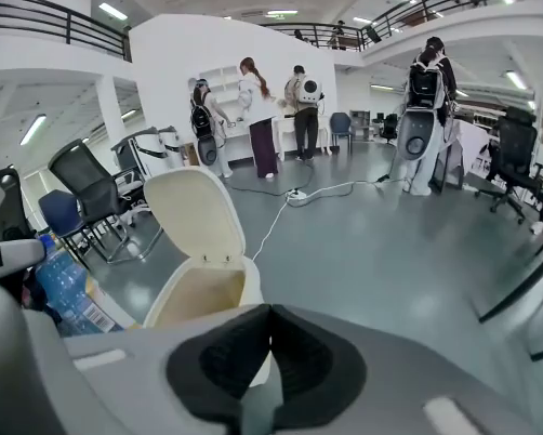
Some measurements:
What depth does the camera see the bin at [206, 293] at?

roughly 0.43 meters

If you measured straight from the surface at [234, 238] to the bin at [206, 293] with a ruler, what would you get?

roughly 0.23 meters

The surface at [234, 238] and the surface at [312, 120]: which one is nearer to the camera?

the surface at [234, 238]

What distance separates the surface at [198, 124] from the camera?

roughly 2.16 meters

